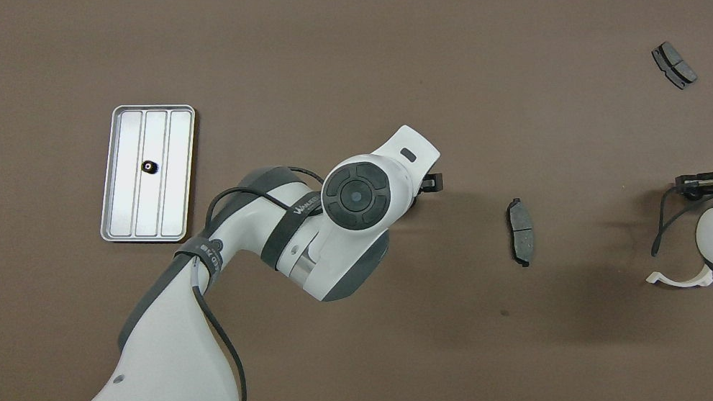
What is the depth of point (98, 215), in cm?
85.7
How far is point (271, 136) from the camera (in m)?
0.886
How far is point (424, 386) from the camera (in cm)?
82.7
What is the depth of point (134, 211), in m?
0.857
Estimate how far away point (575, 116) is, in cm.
89.5
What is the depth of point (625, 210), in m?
0.874
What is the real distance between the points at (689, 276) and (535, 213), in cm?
28.5
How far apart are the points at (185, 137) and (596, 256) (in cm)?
75.8
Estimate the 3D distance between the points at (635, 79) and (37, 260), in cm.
110.3
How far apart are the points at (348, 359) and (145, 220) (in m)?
0.425
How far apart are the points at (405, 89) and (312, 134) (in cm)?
18.7
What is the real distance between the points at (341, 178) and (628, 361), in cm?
63.6
